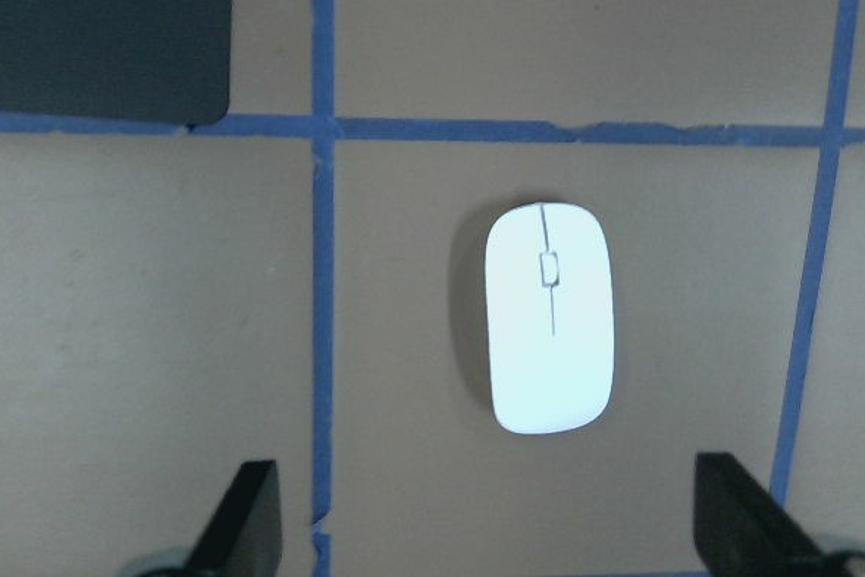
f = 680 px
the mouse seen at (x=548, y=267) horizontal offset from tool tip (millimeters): 40 right
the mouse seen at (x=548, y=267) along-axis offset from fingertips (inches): 5.8
